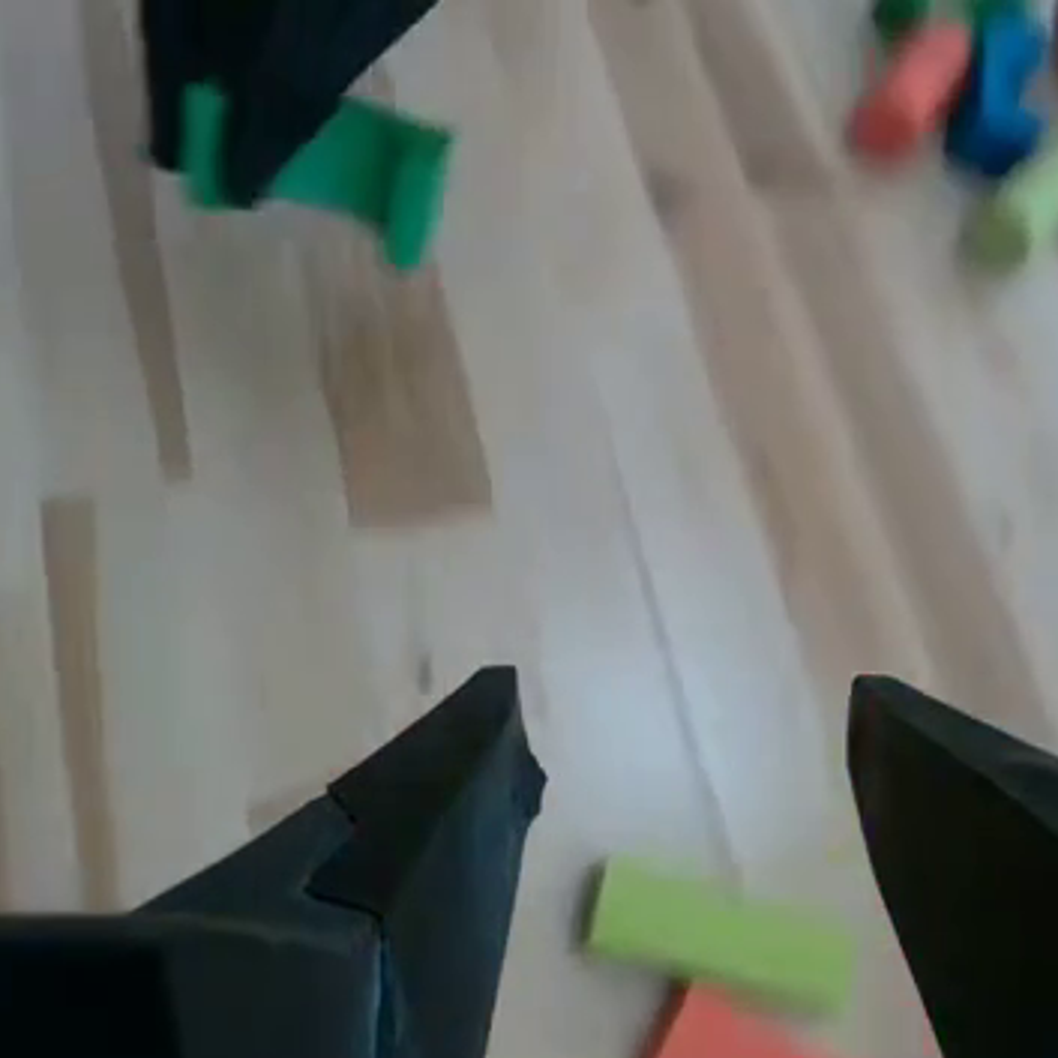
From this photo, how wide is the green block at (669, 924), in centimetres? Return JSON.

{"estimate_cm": 2}

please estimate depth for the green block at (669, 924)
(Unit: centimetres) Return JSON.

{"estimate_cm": 27}

